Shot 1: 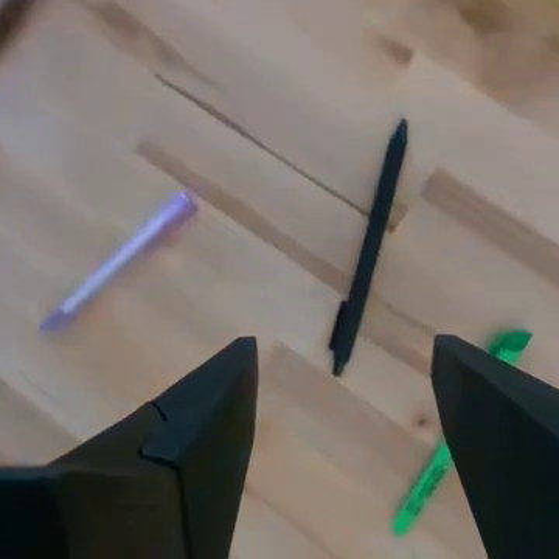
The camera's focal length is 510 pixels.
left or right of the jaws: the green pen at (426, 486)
The answer is right.

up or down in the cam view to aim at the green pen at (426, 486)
I'd say down.

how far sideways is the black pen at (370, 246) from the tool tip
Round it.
Should be 1 in to the right.

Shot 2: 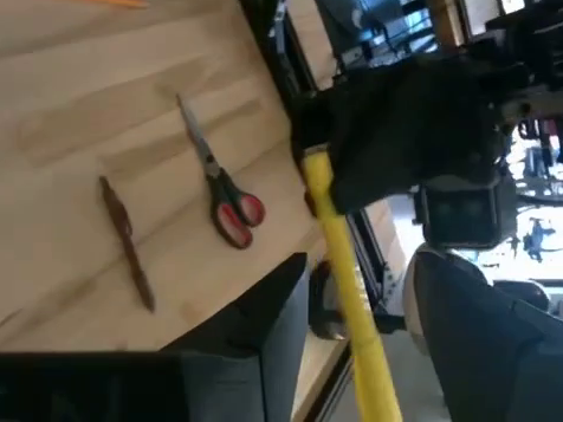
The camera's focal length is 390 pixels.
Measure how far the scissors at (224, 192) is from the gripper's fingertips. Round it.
roughly 15 in

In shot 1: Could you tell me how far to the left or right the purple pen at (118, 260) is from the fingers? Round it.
It comes to 5 in to the left.

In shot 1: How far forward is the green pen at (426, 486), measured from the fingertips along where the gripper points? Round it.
5 in ahead.

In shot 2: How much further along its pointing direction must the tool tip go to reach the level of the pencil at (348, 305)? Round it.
Approx. 1 in.

